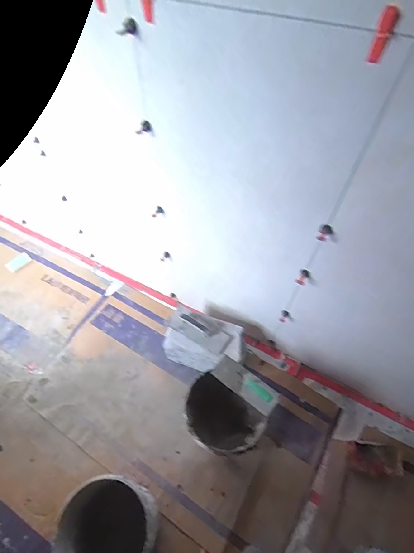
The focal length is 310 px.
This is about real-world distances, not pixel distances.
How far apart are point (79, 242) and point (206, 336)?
983 mm

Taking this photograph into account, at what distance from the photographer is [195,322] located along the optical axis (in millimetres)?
1303

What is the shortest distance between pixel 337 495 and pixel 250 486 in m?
0.349

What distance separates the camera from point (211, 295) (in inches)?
57.00

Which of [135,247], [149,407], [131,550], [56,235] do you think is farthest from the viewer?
[56,235]

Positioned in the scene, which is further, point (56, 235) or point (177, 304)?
point (56, 235)

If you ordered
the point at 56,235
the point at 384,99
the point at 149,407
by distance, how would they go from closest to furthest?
the point at 384,99
the point at 149,407
the point at 56,235

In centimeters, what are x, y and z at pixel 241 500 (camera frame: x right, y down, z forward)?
(14.1, 91.2, 118.5)

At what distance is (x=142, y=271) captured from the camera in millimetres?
1629

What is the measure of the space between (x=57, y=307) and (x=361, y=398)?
1.626m

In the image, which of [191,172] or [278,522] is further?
[278,522]

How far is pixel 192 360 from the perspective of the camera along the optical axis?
1345 millimetres

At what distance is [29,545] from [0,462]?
0.352m

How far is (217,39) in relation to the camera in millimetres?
677

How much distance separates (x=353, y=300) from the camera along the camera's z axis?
1112mm

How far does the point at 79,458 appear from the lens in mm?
1242

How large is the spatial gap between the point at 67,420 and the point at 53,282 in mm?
803

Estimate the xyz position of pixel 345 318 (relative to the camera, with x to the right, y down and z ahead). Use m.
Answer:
(0.516, 0.165, 1.179)

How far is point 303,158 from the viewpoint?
795mm

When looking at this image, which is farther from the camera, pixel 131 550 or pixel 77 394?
pixel 77 394

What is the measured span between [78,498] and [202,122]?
1172mm

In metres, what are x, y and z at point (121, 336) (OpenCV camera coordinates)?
(-0.458, 0.322, 1.580)

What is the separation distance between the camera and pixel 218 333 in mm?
1300
